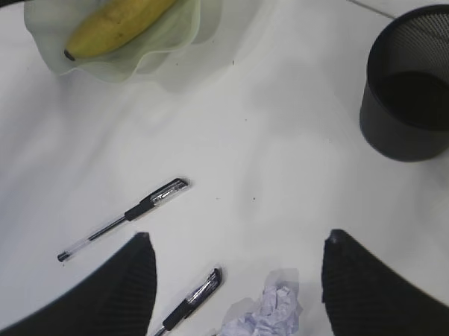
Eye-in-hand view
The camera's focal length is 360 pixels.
How much should the hand move in the plane perpendicular to the gripper's axis to point right at the crumpled waste paper at (257, 328)? Round it.
Answer: 2 cm right and 15 cm down, roughly.
In the direction the fingers point, how far is the crumpled waste paper at (257, 328) ahead of the jaws? Round it.
Answer: Estimated 10 cm.
